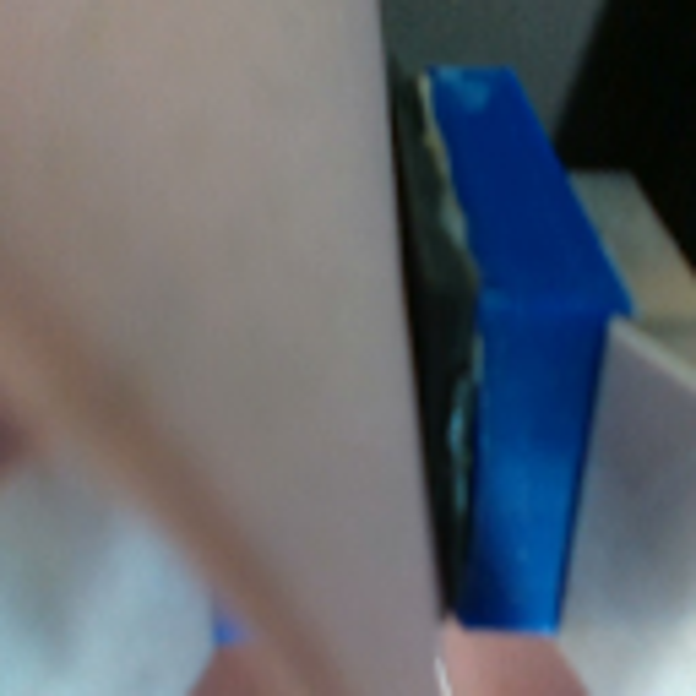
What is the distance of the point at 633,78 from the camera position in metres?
0.338
